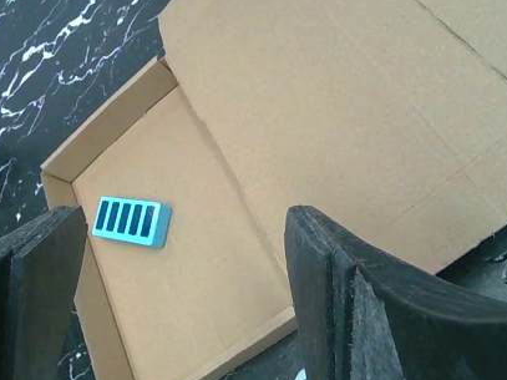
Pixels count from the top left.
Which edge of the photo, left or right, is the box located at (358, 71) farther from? Left
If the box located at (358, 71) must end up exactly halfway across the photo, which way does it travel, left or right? Left
